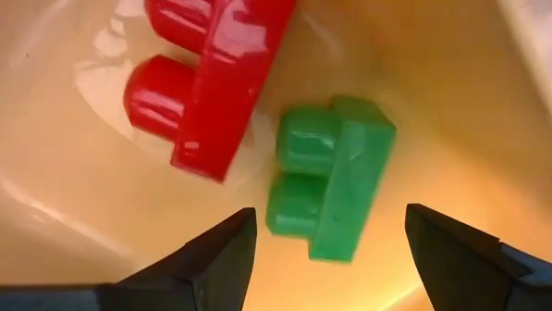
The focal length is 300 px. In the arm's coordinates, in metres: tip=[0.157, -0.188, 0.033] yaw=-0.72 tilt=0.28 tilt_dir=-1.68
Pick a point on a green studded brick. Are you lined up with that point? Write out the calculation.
Green studded brick: at (331, 176)
Where the gripper would land: (320, 207)
Gap right in the picture ≈ 0.003 m
Gap up in the picture ≈ 0.013 m
Picture right, in the arm's axes = (cos(yaw), sin(yaw)) = (cos(-0.72), sin(-0.72)) = (0.752, -0.659)
Picture up, in the arm's axes = (-sin(yaw), cos(yaw)) = (0.659, 0.752)
Move = gap right * picture right + gap up * picture up = 0.003 * (0.752, -0.659) + 0.013 * (0.659, 0.752) = (0.011, 0.008) m
Goal = tip + move = (0.157, -0.188) + (0.011, 0.008) = (0.168, -0.180) m
Distance to move = sqrt(0.011^2 + 0.008^2) = 0.014 m
Lined up (within 0.02 m)? 0.014 < 0.02, so yes
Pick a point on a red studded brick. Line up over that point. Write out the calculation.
Red studded brick: at (208, 79)
Where the gripper would land: (320, 207)
Gap right in the picture ≈ -0.035 m
Gap up in the picture ≈ 0.050 m
Picture right, in the arm's axes = (cos(yaw), sin(yaw)) = (cos(-0.72), sin(-0.72)) = (0.752, -0.659)
Picture up, in the arm's axes = (-sin(yaw), cos(yaw)) = (0.659, 0.752)
Move = gap right * picture right + gap up * picture up = -0.035 * (0.752, -0.659) + 0.050 * (0.659, 0.752) = (0.007, 0.061) m
Goal = tip + move = (0.157, -0.188) + (0.007, 0.061) = (0.164, -0.127) m
Distance to move = sqrt(0.007^2 + 0.061^2) = 0.061 m
Lined up already (within 0.02 m)? 0.061 >= 0.02, so no
